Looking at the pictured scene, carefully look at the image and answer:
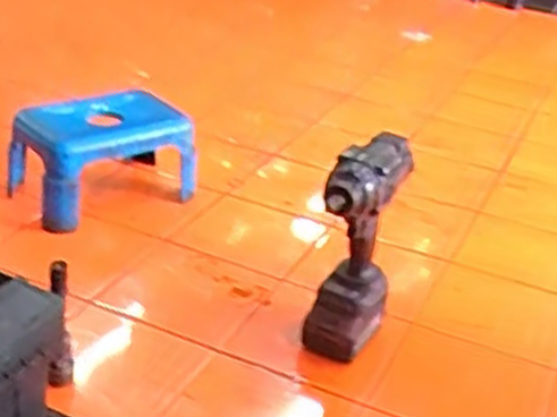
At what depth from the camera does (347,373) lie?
1326 mm

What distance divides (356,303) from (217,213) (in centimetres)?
54.0

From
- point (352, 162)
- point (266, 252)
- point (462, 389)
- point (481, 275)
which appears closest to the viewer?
point (352, 162)

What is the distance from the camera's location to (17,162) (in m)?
1.501

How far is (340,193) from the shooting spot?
3.377 feet

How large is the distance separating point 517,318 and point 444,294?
0.125 metres

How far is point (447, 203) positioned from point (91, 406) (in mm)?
881

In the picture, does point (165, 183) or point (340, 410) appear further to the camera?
point (165, 183)

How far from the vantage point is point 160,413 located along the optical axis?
3.496 feet

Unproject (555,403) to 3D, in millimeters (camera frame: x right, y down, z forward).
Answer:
(384, 272, 1223)

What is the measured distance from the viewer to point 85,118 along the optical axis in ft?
4.897

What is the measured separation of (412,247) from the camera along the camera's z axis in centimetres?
148.0

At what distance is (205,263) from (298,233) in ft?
0.951

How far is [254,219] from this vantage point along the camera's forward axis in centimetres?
158.9

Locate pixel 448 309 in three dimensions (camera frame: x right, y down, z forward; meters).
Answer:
(0.284, 0.170, 1.466)

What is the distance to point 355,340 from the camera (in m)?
1.147

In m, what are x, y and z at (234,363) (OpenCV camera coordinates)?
(-0.058, 0.202, 1.136)

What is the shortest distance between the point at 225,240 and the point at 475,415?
1.891ft

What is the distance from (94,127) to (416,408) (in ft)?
2.237

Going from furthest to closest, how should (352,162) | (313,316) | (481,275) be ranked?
(481,275)
(313,316)
(352,162)

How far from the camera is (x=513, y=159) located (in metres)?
2.034

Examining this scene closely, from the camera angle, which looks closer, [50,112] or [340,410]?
[340,410]

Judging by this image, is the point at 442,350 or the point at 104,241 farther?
the point at 104,241
